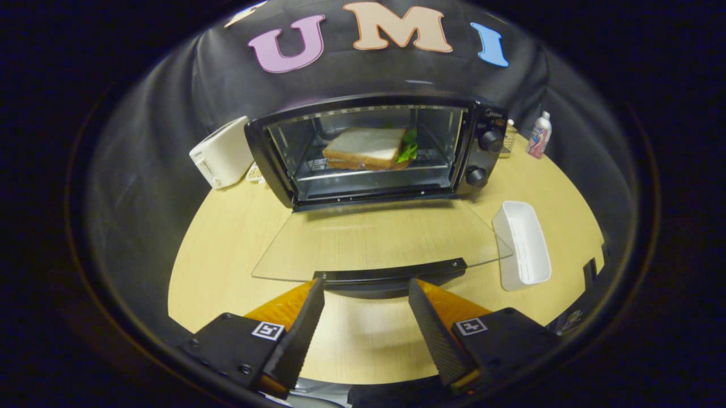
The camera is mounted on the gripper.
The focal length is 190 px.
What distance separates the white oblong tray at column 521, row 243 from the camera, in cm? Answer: 21.9
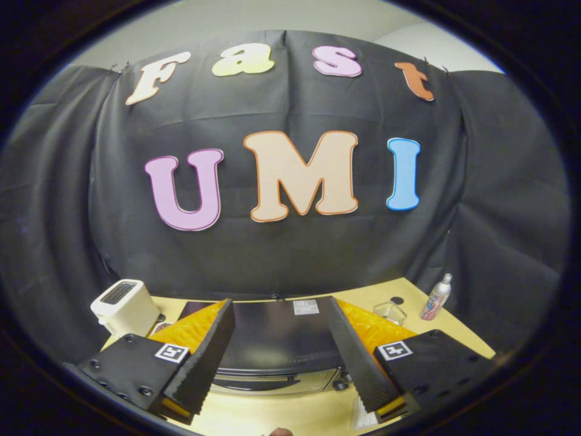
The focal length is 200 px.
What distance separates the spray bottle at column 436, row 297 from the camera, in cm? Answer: 41.9
